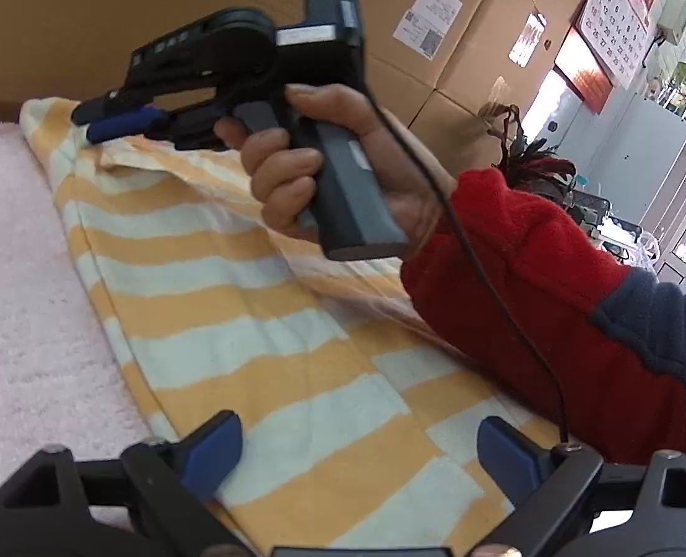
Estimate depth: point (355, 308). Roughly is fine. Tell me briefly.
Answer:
Around 278 mm.
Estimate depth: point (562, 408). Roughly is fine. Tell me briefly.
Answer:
243 mm.
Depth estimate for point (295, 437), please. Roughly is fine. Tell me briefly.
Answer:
164 mm, roughly.
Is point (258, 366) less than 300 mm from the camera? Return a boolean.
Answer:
True
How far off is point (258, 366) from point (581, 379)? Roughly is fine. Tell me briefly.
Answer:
Just about 176 mm.
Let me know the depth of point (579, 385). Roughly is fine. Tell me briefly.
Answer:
Depth: 233 mm.
